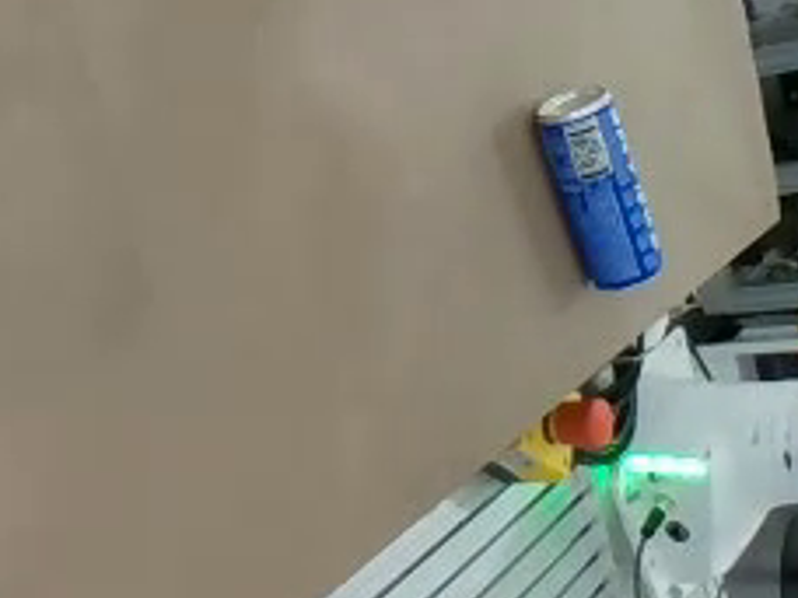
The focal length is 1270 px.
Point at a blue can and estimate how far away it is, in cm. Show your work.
Pixel: (579, 127)
Edge pixels: (568, 91), (629, 284)
Apparent size = sqrt((629 - 568)**2 + (284 - 91)**2) = 202 px
Physical size ~ 13.7 cm
Depth = focal length * physical size / apparent size = 1270 * 13.7 / 202 = 86.1 cm
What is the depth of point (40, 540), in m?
0.477
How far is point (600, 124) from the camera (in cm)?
81.4
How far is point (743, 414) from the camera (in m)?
1.098
